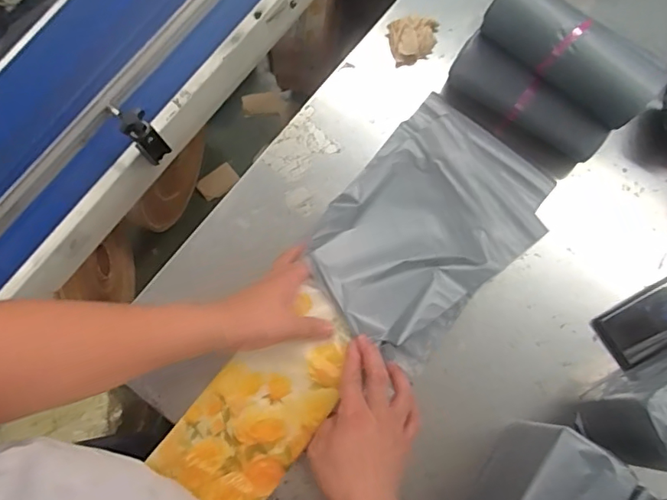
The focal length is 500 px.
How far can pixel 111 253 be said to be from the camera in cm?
131.0

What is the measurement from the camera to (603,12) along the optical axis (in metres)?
0.858

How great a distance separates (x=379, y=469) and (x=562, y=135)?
1.727 ft

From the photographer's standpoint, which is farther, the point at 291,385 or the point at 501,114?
the point at 501,114

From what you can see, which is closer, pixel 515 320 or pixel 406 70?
pixel 515 320

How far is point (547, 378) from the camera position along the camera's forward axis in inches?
25.81

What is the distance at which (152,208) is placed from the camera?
4.605 ft

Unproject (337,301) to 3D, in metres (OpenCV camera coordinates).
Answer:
(0.005, 0.061, 0.589)

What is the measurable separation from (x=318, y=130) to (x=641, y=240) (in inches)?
19.76

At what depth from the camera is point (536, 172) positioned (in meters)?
0.748

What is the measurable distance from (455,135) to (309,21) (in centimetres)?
74.7

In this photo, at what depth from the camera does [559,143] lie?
0.721m

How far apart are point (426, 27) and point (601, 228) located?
412mm

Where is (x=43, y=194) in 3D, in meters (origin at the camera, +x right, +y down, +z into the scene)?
(-0.498, -0.095, 0.856)

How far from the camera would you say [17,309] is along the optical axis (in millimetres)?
412

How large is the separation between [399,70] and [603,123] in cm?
30.8

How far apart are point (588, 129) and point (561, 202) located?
10.8cm

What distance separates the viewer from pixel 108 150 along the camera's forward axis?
2.882 ft

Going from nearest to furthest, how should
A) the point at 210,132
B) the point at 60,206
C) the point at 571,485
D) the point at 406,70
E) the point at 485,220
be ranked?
the point at 571,485
the point at 485,220
the point at 406,70
the point at 60,206
the point at 210,132

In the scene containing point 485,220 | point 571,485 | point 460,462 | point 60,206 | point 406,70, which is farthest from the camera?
point 60,206

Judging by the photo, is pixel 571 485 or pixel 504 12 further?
pixel 504 12

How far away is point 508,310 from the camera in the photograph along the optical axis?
0.684m

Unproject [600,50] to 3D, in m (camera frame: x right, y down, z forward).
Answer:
(0.344, -0.257, 0.640)
